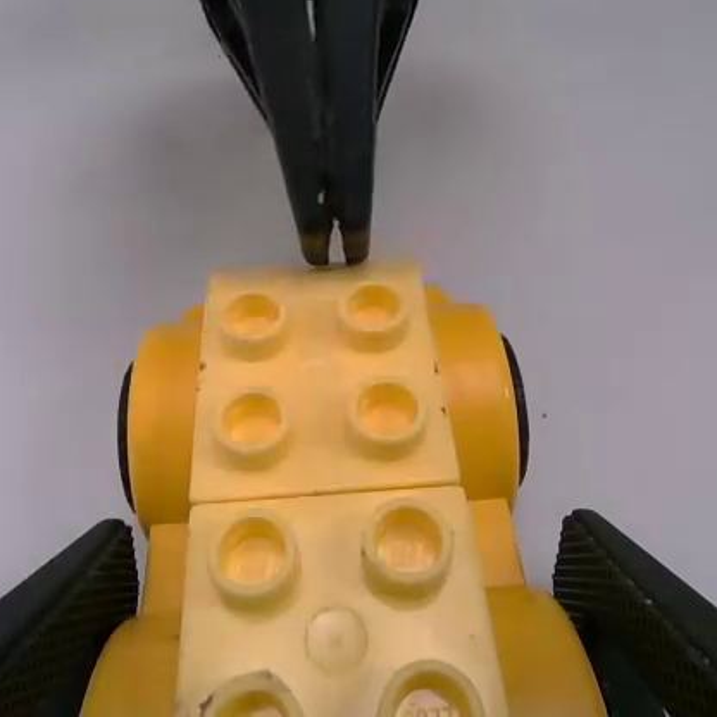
<question>Let me know the depth of the yellow car near [326, 459]. [m] A rough figure will do.</question>
<answer>0.08 meters</answer>
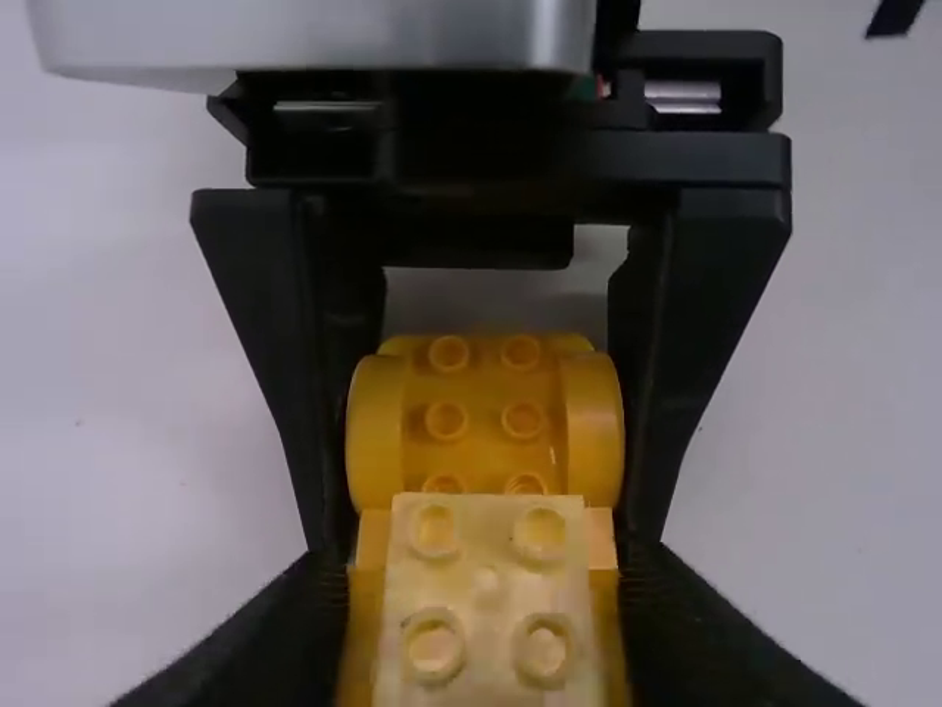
<question>Let me know the depth of the paler block near [486, 597]. [m] A rough figure will do.</question>
<answer>0.09 meters</answer>
